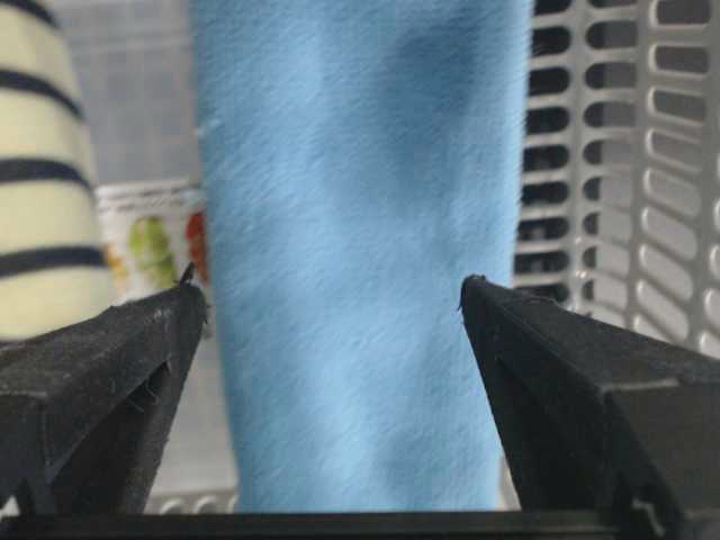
Operator: What is the distance between the camera and the basket wall near (631, 169), in millimetres? A rough figure will do.
Robot: 256 mm
Operator: what depth is the spot at pixel (545, 50) at
Measure in millimetres. A rough figure will do.
Robot: 238 mm
Operator: Give me the direct distance from the basket wall near (631, 169) to the spot at pixel (523, 277). Measure in millimetres. A rough figure will do.
Robot: 55 mm
Operator: How far off is the spot at pixel (564, 56) from whoever took this picture, in millimetres? A rough figure will do.
Robot: 237 mm
Operator: What's the spatial distance between the spot at pixel (564, 56) and the spot at pixel (545, 50), in millimetres? A rough figure will do.
Robot: 7 mm
Operator: Tell me how far into the scene the spot at pixel (605, 208) sits, measured from the camera. Measure in millimetres. A rough figure will do.
Robot: 262 mm
